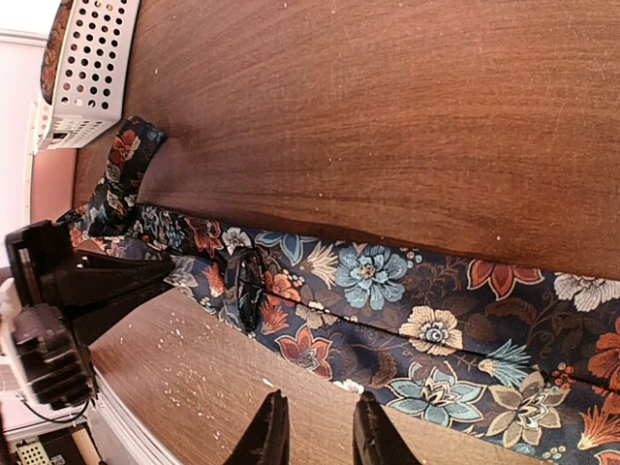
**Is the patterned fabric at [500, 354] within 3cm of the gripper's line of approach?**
no

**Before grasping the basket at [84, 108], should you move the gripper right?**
no

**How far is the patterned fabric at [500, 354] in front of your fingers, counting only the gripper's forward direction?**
approx. 1.3cm

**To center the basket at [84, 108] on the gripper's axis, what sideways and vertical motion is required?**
left by 23.7cm, up by 9.5cm

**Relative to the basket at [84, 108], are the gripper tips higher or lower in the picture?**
lower

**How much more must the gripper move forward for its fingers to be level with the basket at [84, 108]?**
approx. 22.6cm

